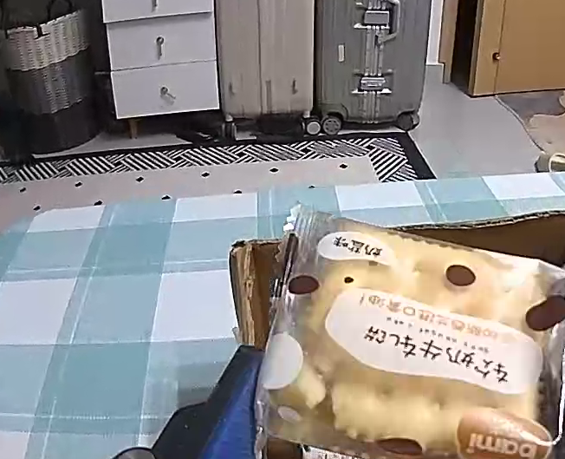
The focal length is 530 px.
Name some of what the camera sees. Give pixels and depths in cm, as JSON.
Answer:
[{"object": "bread pack", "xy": [418, 357], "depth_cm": 10.1}]

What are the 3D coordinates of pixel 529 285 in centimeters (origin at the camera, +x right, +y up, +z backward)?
(5.2, -1.2, -10.5)

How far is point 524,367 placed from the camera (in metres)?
0.095

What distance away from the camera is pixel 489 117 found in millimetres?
2354

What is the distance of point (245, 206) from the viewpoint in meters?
0.641

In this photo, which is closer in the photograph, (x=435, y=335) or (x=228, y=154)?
(x=435, y=335)

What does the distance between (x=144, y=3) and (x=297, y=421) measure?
215.4 centimetres

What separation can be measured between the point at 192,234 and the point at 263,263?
0.273 metres

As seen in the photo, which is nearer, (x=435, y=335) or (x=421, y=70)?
(x=435, y=335)

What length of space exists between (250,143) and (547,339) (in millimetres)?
2174

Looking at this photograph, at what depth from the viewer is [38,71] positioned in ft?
6.805

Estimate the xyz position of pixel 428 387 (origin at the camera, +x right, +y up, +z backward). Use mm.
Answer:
(27, -31, -97)

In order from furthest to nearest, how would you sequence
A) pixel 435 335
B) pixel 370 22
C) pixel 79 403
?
1. pixel 370 22
2. pixel 79 403
3. pixel 435 335

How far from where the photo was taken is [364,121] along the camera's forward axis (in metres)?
2.240

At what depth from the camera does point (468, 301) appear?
0.348ft

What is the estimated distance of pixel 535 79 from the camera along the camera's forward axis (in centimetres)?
258.3

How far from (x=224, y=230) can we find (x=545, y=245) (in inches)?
14.00

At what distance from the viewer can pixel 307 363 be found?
0.347ft
